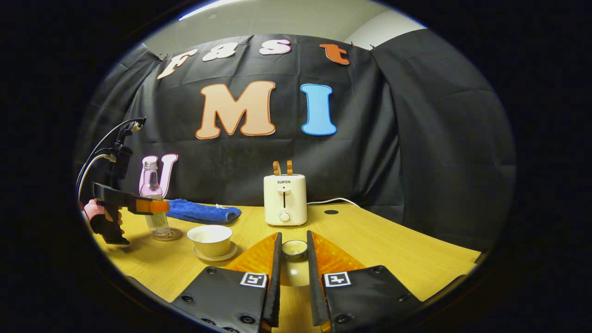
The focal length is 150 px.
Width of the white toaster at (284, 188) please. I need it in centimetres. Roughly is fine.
Roughly 13 centimetres
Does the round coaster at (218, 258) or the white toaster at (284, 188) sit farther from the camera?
The white toaster
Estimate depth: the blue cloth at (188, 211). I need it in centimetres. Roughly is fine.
Roughly 42 centimetres
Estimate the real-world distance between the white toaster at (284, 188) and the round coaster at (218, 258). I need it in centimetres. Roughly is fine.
Roughly 29 centimetres
